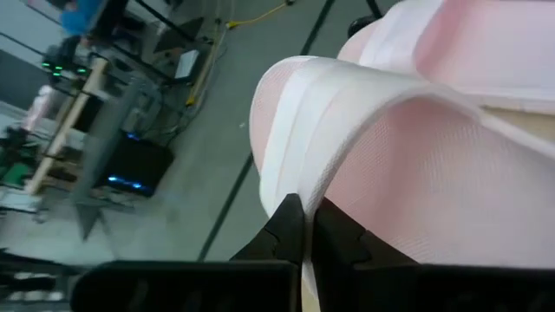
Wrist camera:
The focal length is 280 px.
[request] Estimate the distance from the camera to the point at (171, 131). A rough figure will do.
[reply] about 2.6 meters
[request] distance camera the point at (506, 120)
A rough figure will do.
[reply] about 0.2 meters
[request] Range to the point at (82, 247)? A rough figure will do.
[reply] about 3.2 meters
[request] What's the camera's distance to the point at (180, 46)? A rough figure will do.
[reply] about 3.1 meters
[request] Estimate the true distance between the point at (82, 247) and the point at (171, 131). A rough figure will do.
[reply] about 1.9 meters
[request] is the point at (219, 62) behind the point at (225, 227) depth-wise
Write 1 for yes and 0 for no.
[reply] 1
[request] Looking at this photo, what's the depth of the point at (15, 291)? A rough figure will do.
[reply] about 2.5 meters
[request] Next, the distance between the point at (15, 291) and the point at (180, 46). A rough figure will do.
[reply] about 2.8 meters
